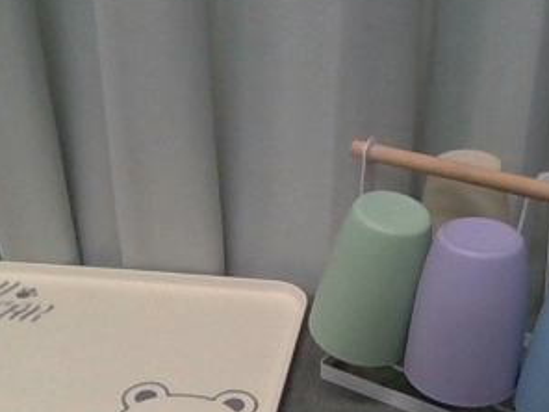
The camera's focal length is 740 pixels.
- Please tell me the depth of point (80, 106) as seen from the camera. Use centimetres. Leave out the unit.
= 68.3
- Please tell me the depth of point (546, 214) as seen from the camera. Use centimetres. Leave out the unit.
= 55.0
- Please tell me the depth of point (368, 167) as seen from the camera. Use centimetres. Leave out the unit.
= 57.8
